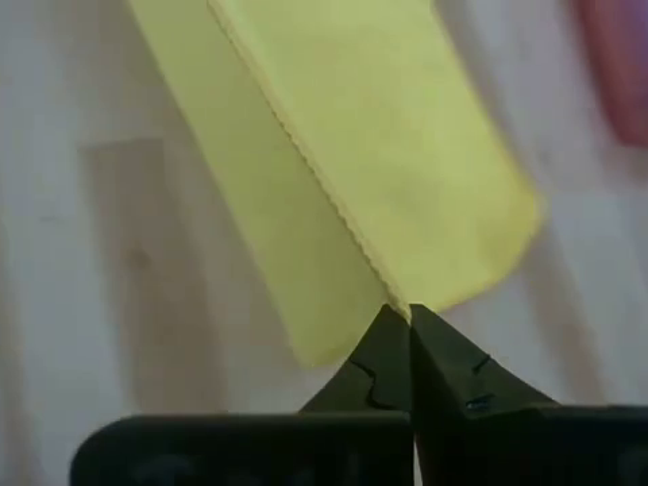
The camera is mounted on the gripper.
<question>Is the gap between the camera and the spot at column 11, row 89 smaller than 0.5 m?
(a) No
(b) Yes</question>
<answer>b</answer>
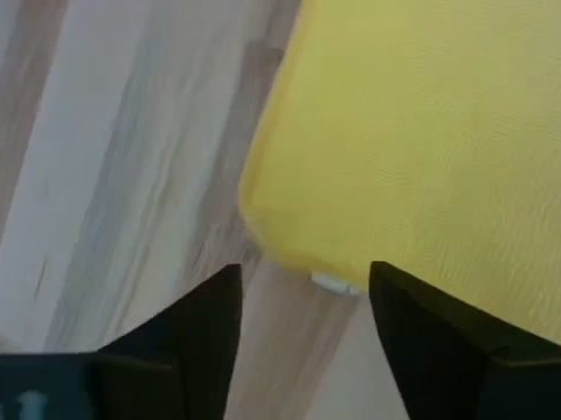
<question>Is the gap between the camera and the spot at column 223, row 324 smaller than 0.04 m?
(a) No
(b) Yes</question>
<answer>a</answer>
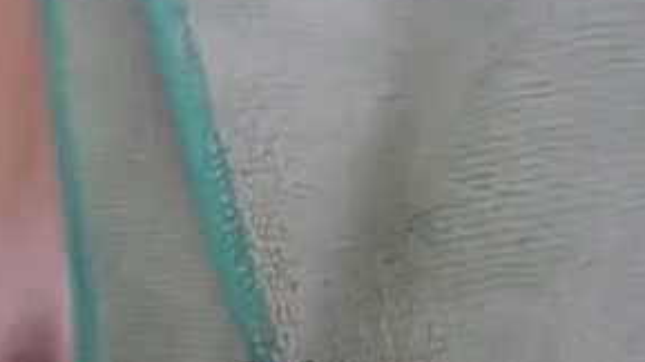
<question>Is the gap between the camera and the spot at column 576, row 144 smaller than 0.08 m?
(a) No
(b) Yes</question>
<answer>a</answer>
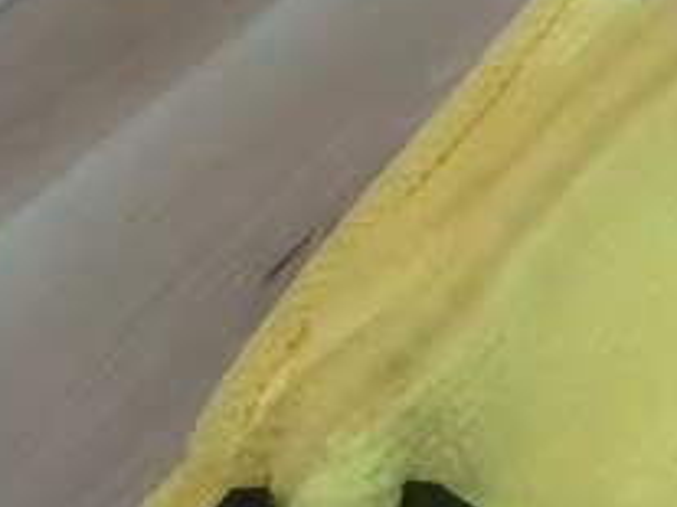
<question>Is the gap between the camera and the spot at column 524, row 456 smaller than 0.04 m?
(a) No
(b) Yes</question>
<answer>a</answer>
